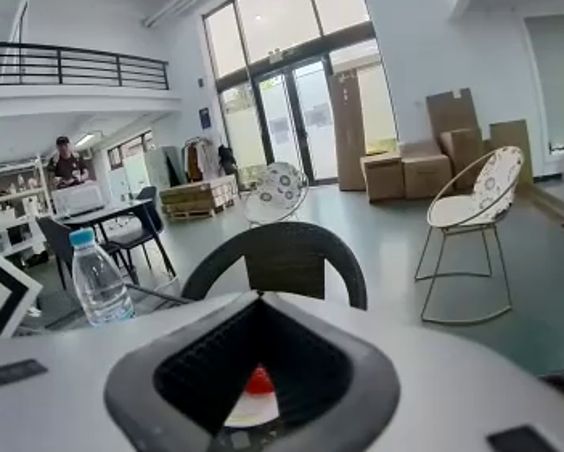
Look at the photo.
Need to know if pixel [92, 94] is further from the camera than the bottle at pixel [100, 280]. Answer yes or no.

Yes

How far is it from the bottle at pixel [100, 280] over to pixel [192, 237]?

9.6 feet

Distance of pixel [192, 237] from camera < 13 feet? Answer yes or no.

Yes

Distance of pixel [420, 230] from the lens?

6.5 feet

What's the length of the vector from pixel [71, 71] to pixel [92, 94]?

2.1 feet

